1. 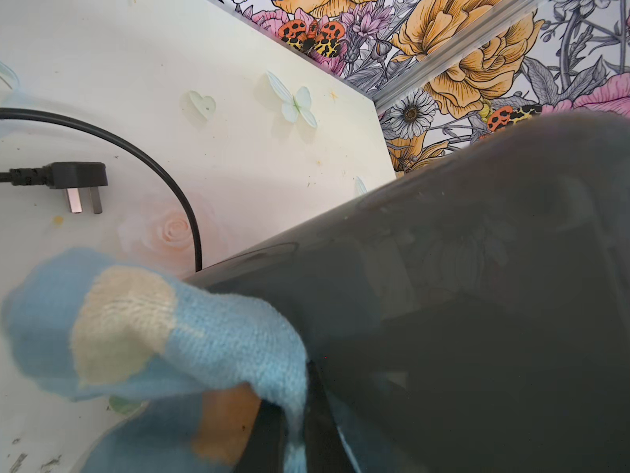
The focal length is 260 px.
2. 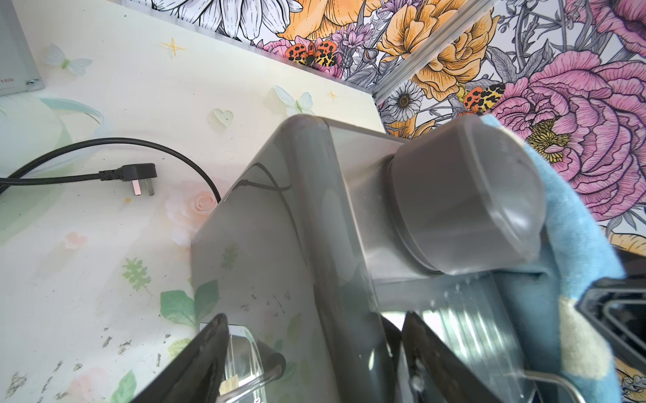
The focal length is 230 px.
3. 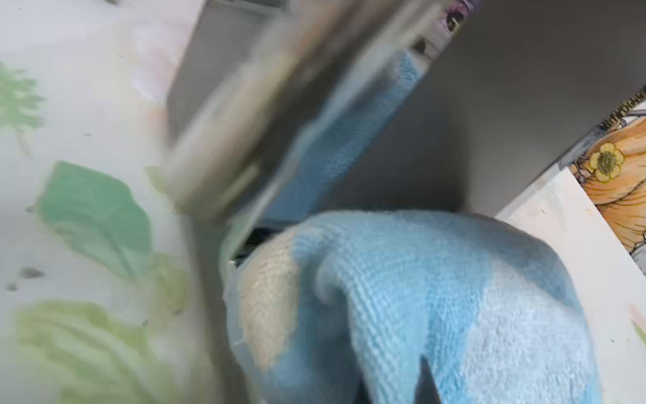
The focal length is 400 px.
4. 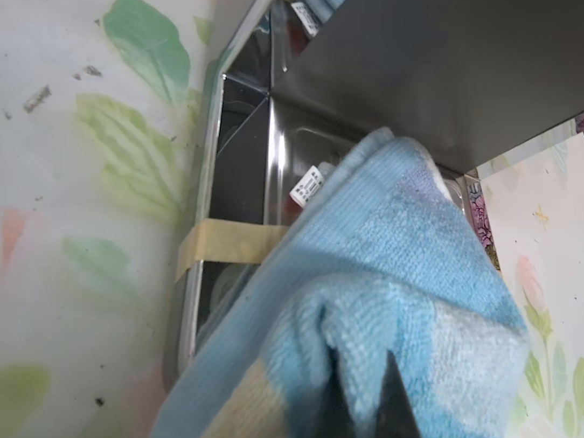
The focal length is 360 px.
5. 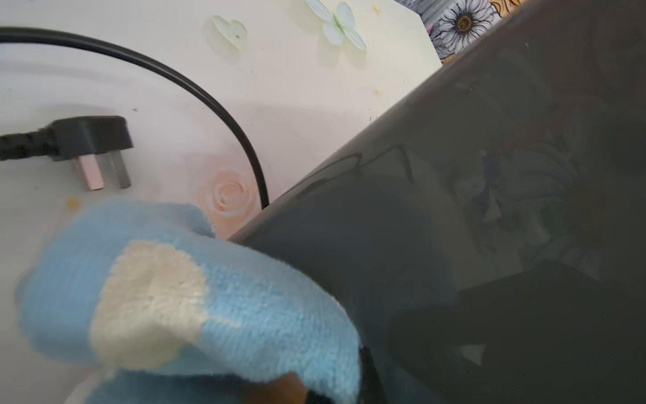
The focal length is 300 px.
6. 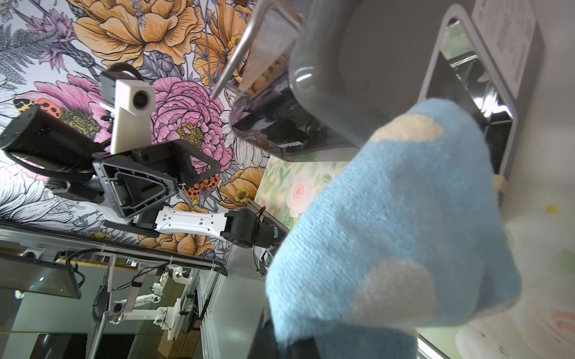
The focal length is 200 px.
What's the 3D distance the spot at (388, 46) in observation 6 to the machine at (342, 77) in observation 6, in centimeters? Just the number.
3.5
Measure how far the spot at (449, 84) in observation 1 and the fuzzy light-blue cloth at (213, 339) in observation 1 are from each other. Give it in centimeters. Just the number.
81.2
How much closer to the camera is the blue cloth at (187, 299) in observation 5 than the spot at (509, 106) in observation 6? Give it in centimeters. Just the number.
12.9
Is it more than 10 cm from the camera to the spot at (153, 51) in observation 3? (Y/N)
Y
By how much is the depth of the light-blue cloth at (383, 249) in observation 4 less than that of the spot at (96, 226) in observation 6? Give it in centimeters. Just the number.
53.0
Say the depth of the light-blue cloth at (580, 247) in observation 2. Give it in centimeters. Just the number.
14.5
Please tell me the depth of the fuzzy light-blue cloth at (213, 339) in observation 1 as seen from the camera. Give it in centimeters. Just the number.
7.6
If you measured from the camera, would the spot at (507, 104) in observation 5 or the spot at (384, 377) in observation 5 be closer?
spot at (507, 104) in observation 5
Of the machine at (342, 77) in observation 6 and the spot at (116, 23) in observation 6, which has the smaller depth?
machine at (342, 77) in observation 6
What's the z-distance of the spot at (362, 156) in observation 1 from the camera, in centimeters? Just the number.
60.0
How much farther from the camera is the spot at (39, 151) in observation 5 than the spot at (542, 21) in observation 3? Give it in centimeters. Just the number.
6.3
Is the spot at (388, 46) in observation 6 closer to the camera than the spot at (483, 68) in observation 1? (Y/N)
Y
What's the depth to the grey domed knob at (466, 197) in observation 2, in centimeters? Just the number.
9.9
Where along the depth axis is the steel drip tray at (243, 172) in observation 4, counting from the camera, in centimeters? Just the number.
13.6
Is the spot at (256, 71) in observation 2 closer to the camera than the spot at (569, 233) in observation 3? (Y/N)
N
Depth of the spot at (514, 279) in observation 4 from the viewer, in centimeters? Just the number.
26.6
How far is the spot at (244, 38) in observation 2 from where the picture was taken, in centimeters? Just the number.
51.1
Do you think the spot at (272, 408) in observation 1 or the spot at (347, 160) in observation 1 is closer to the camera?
spot at (272, 408) in observation 1
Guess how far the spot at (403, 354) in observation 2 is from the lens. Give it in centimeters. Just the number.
9.4
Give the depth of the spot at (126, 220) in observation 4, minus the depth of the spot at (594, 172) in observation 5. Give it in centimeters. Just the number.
8.3
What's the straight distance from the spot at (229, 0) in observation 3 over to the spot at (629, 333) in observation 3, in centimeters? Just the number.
43.2
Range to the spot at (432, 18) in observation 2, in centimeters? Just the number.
62.0
